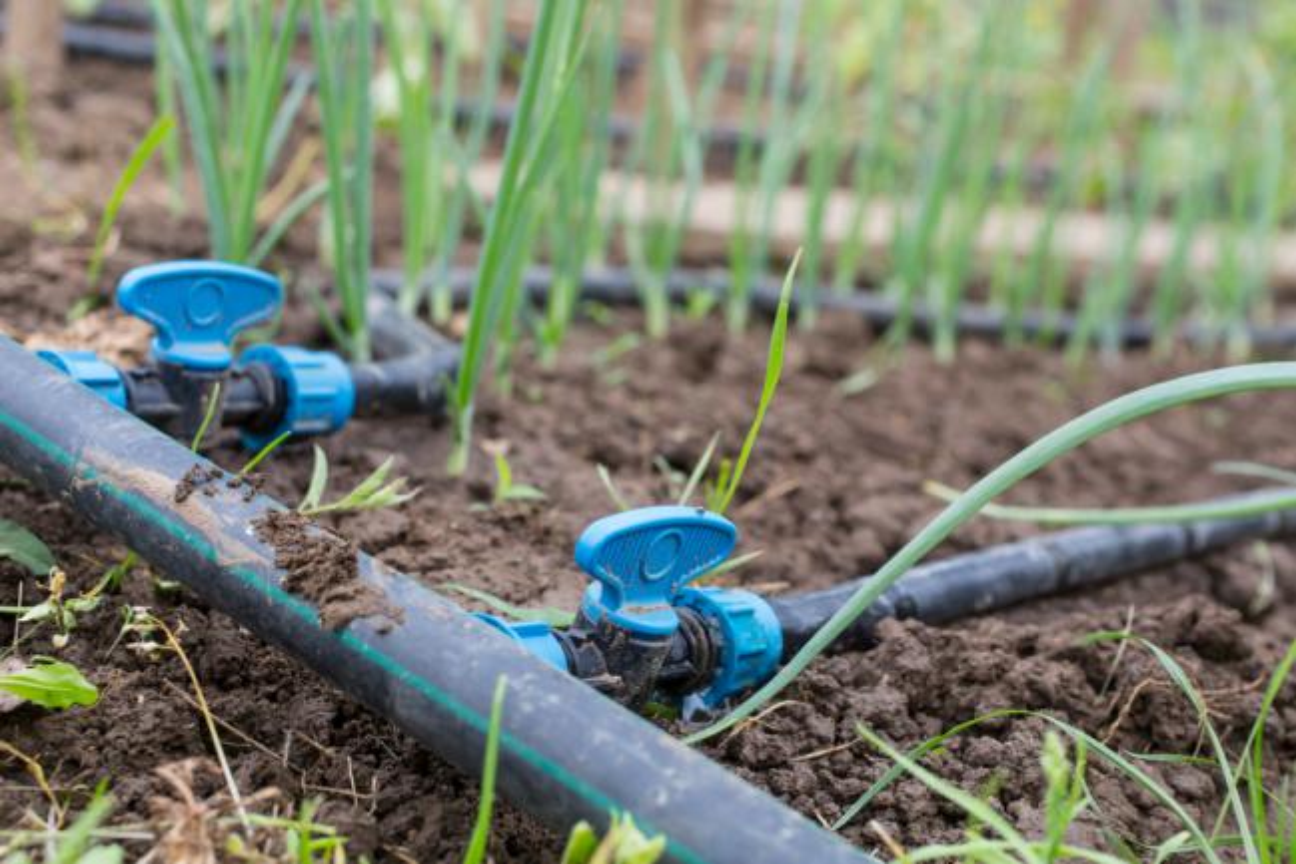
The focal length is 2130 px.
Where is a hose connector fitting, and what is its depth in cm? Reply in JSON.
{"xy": [737, 639], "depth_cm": 52.5}
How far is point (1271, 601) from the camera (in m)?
0.718
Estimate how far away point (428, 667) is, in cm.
46.0
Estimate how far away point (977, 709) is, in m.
0.556
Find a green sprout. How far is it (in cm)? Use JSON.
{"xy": [358, 495], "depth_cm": 55.6}
